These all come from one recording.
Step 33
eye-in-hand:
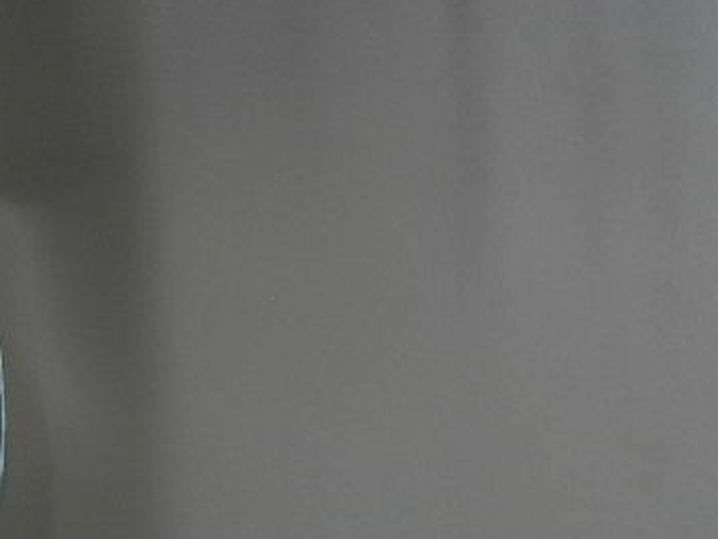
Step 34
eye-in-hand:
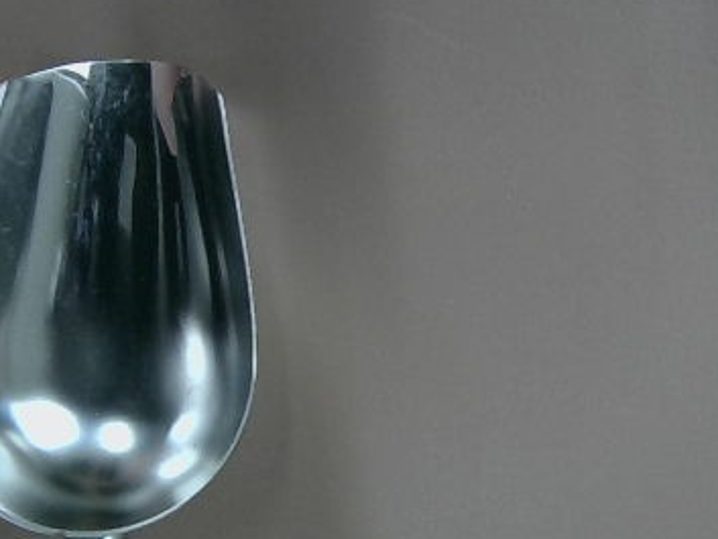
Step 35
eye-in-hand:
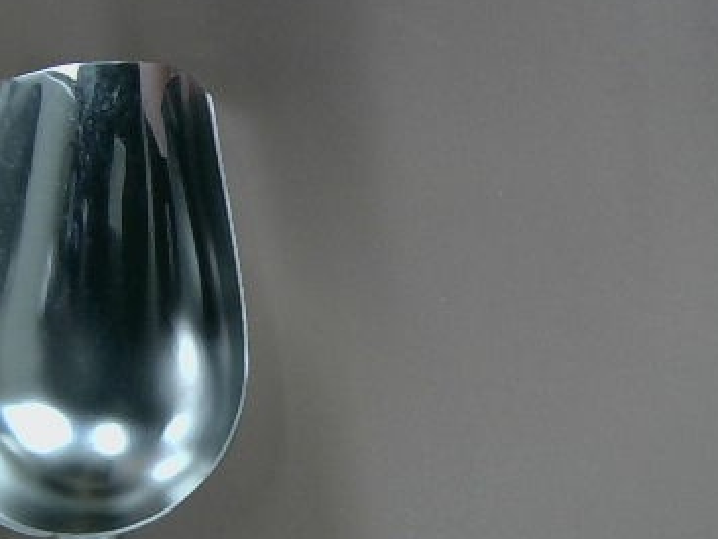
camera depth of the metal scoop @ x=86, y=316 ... 29.8 centimetres
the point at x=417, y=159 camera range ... 31.1 centimetres
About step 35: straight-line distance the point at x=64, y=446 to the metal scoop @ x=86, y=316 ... 4.0 centimetres
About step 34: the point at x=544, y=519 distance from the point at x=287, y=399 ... 9.7 centimetres
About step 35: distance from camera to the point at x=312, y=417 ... 32.3 centimetres
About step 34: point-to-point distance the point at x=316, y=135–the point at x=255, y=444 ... 10.7 centimetres
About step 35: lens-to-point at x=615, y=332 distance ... 30.7 centimetres
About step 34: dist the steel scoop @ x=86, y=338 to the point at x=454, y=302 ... 11.6 centimetres
